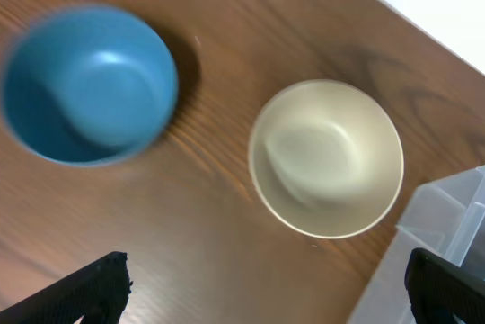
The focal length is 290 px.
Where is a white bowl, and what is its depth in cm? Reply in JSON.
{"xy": [326, 157], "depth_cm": 37.0}
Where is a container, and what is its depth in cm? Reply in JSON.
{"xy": [473, 217], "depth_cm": 24.4}
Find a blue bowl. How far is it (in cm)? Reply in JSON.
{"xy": [89, 86], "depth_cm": 34.5}
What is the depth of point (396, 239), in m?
0.362
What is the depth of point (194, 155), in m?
0.350
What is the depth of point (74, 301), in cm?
6.9
